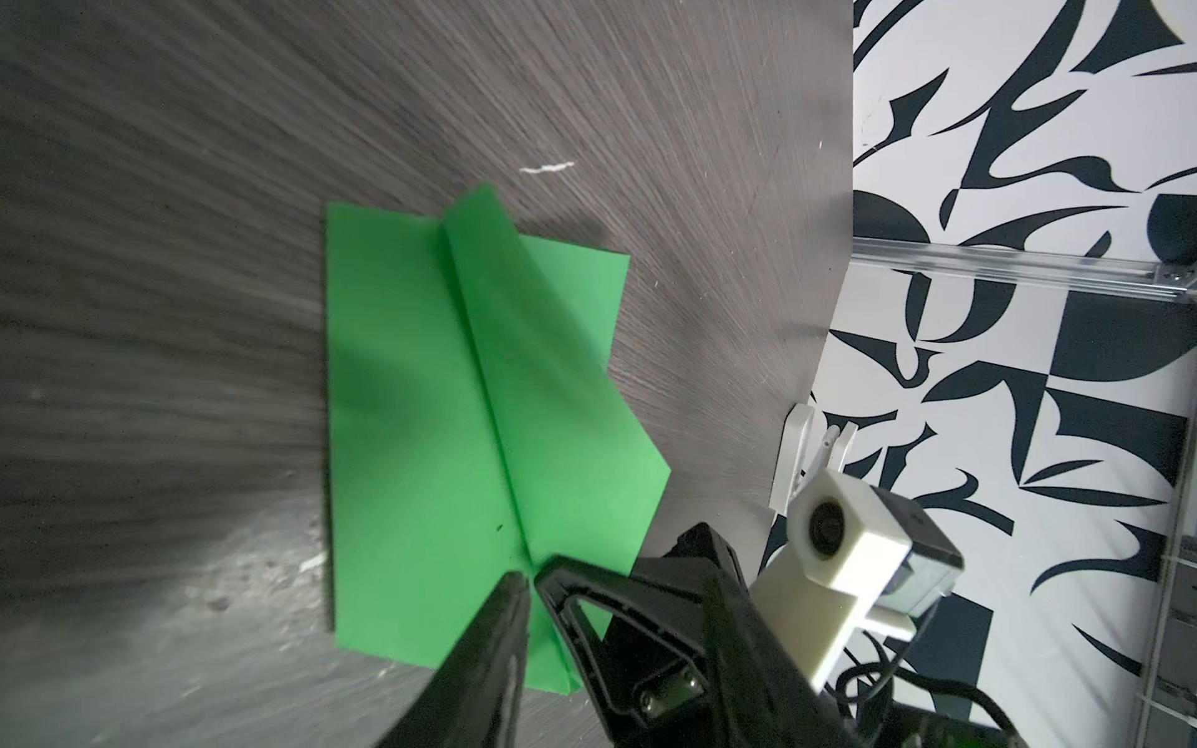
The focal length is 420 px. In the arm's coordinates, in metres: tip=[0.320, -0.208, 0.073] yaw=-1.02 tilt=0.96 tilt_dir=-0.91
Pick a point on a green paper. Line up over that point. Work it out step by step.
Green paper: pixel (430, 538)
Spot straight below the gripper: (448, 497)
Gap right in the picture ≈ -0.007 m
Gap up in the picture ≈ -0.010 m
Picture right, in the arm's axes = (cos(yaw), sin(yaw)) = (cos(-1.02), sin(-1.02)) = (0.523, -0.852)
Picture up, in the arm's axes = (-sin(yaw), cos(yaw)) = (0.852, 0.523)
Move = gap right · picture right + gap up · picture up = -0.007 · (0.523, -0.852) + (-0.010) · (0.852, 0.523) = (-0.012, 0.001) m
New position = tip + move = (0.320, -0.208) + (-0.012, 0.001) = (0.308, -0.207) m
Length of the move = √((-0.012)² + 0.001²) = 0.012 m
Lined up to begin with (within 0.02 m)? 0.012 < 0.02, so yes
